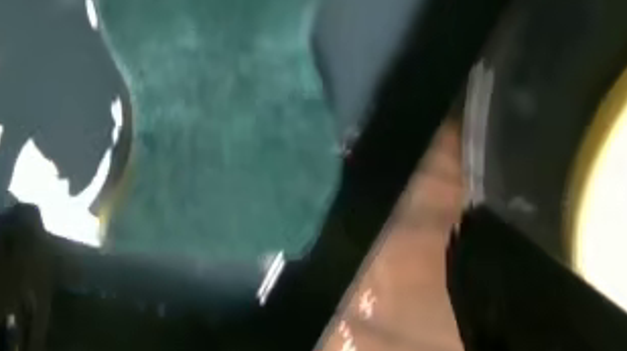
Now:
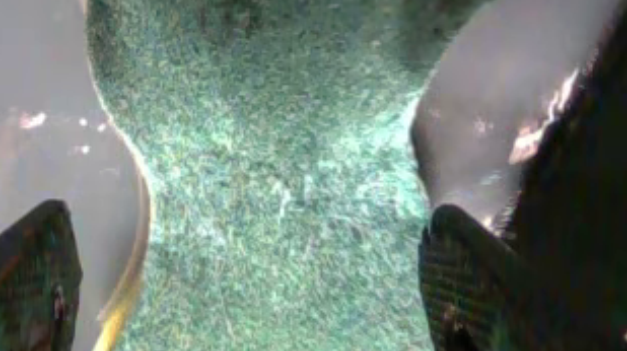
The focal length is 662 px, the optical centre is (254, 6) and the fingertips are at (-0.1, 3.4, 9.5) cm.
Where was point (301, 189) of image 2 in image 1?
[241, 73]
